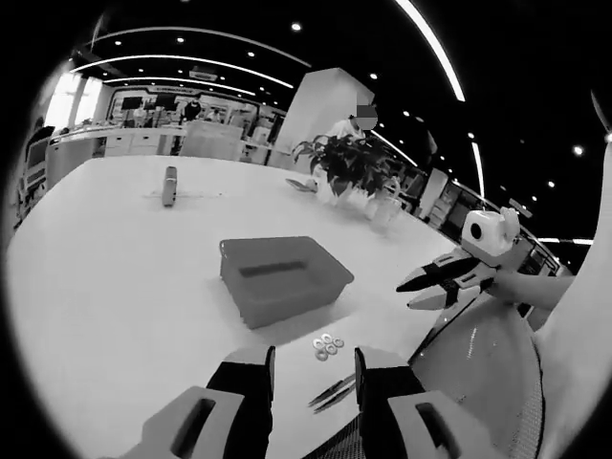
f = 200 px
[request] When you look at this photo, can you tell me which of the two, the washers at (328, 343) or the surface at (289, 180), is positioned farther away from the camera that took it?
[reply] the surface at (289, 180)
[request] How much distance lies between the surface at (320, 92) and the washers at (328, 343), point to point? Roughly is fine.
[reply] about 3299 millimeters
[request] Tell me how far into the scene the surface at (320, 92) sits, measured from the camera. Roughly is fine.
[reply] about 2388 millimeters
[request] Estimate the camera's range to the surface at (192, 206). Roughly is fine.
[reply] about 406 millimeters
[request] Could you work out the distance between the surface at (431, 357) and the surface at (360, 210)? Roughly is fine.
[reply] about 780 millimeters
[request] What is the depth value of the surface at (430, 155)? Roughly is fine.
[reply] about 1737 millimeters
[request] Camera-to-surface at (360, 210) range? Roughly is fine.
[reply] about 950 millimeters
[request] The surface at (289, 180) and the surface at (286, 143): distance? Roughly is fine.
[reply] about 2444 millimeters
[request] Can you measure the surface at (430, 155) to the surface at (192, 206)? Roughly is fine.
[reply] about 2201 millimeters
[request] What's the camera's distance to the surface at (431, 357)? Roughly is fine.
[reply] about 259 millimeters
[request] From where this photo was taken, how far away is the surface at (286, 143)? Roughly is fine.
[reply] about 2938 millimeters
